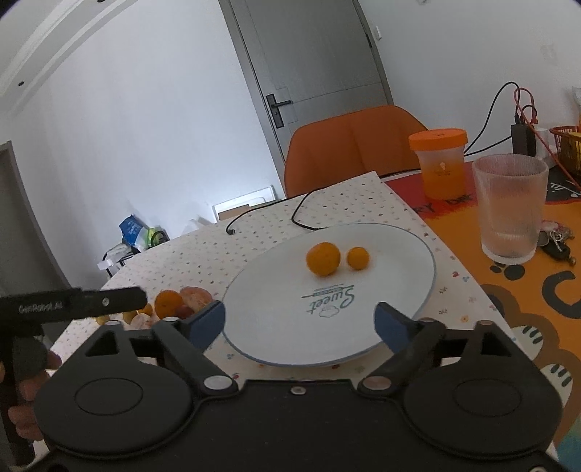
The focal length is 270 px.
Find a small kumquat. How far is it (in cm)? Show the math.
Position in the image: (358, 258)
Opposite edges: (346, 258), (369, 258)
Apparent span = 369 - 346 = 23 px
True span: about 2.6 cm
Distance from the camera = focal length * true span / apparent span = 270 * 2.6 / 23 = 30.5 cm
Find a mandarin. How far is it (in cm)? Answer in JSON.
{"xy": [323, 259], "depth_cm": 29.7}
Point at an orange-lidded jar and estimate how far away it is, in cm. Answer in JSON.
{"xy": [440, 163], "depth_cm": 37.9}
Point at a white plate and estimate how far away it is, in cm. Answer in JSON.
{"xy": [407, 254], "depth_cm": 25.8}
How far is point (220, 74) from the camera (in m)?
1.538
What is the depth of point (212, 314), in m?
0.116
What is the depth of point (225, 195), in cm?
190.8
